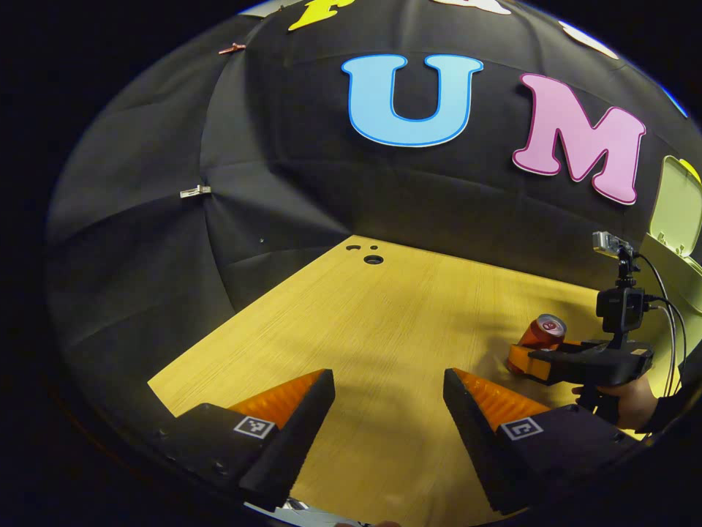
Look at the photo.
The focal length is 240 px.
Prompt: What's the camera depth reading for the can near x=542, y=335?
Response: Around 22.4 cm

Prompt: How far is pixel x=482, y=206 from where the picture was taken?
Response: Around 48.0 cm

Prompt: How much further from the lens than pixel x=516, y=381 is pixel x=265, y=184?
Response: Around 38.9 cm

